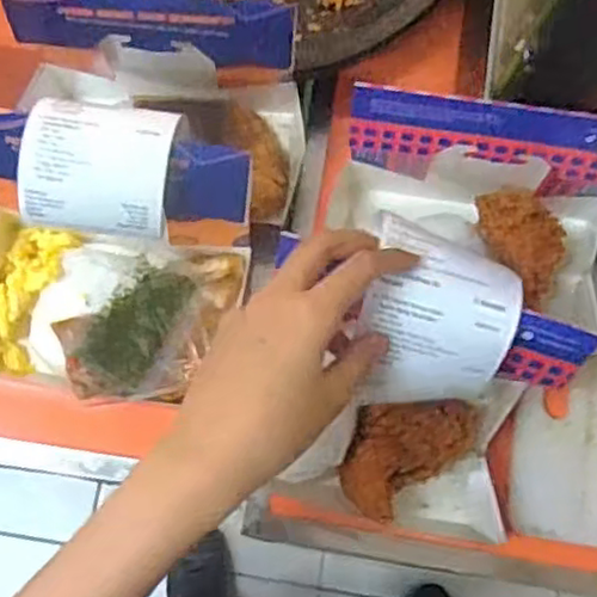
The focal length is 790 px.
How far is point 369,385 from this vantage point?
43.0 centimetres

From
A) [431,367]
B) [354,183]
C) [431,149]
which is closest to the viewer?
[431,367]

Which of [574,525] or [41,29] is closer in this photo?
[41,29]

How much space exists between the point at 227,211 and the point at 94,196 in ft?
0.25

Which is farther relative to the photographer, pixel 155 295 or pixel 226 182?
pixel 155 295

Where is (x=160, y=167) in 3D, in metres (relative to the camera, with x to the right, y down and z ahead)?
(-0.076, -0.072, 0.429)

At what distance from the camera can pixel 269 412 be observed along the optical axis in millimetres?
345

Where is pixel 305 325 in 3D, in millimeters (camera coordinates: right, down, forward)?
(3, 12, 360)

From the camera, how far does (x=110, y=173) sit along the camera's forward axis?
16.92 inches

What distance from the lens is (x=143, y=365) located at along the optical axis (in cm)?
51.1

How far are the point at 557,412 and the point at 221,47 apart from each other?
13.29 inches

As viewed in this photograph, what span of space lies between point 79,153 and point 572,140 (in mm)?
275

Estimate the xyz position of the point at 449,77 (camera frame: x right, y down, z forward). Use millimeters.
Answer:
(117, -173, 618)

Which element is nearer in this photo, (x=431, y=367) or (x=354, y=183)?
(x=431, y=367)

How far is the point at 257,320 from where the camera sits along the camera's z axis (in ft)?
1.21

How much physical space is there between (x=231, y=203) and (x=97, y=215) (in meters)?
0.08

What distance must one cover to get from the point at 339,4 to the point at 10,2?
243 mm

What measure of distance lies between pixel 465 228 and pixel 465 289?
0.491ft

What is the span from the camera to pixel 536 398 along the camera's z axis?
0.56 metres

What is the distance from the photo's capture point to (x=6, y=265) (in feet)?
1.82

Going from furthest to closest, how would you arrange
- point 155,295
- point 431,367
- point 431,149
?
1. point 155,295
2. point 431,149
3. point 431,367

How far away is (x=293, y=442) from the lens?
1.158 ft

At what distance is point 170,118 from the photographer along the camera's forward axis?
0.44 metres
